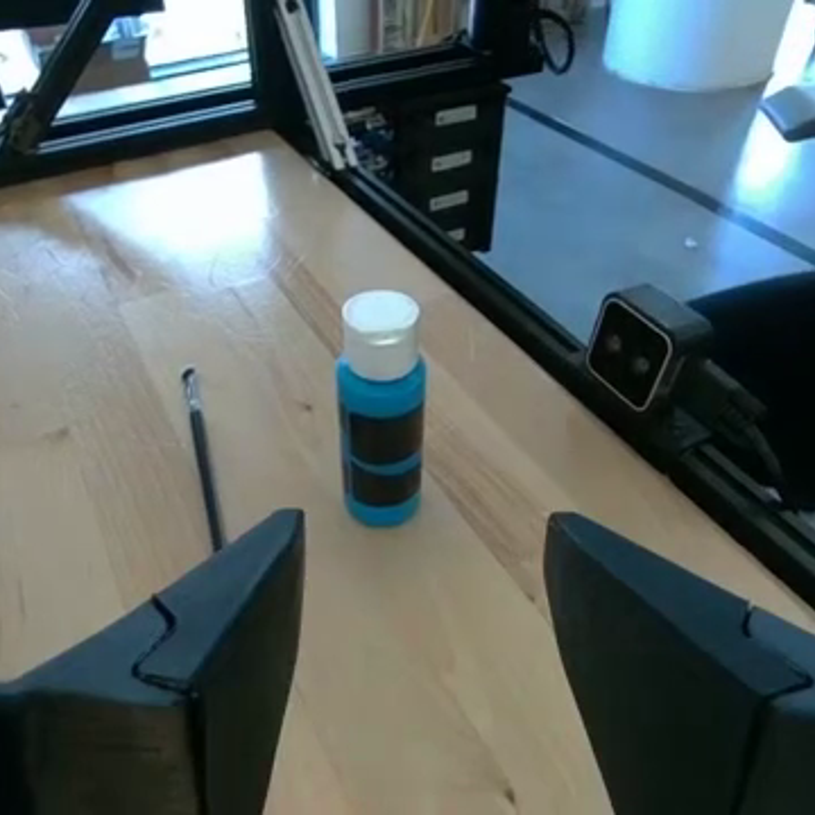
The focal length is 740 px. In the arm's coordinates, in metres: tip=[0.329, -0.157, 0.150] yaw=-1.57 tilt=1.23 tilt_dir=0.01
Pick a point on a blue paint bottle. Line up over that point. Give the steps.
Blue paint bottle: at (381, 363)
Spot straight below the gripper: below the picture
Error right in the picture ≈ -0.003 m
Error up in the picture ≈ 0.137 m
Picture right, in the arm's axes = (cos(yaw), sin(yaw)) = (cos(-1.57), sin(-1.57)) = (0.001, -1.000)
Picture up, in the arm's axes = (-sin(yaw), cos(yaw)) = (1.000, 0.001)
Move = error right × picture right + error up × picture up = -0.003 × (0.001, -1.000) + 0.137 × (1.000, 0.001) = (0.137, 0.003) m
Target = tip + move = (0.329, -0.157) + (0.137, 0.003) = (0.466, -0.154) m
Length of the move = √(0.137² + 0.003²) = 0.137 m
Lined up before moving (within 0.02 m)? 0.137 ≥ 0.02, so no
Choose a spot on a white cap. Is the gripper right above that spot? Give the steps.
White cap: at (381, 313)
Spot straight below the gripper: below the picture
Error right in the picture ≈ -0.003 m
Error up in the picture ≈ 0.148 m
Picture right, in the arm's axes = (cos(yaw), sin(yaw)) = (cos(-1.57), sin(-1.57)) = (0.001, -1.000)
Picture up, in the arm's axes = (-sin(yaw), cos(yaw)) = (1.000, 0.001)
Move = error right × picture right + error up × picture up = -0.003 × (0.001, -1.000) + 0.148 × (1.000, 0.001) = (0.148, 0.003) m
Target = tip + move = (0.329, -0.157) + (0.148, 0.003) = (0.477, -0.154) m
Length of the move = √(0.148² + 0.003²) = 0.148 m
Lined up (within 0.02 m)? 0.148 ≥ 0.02, so no
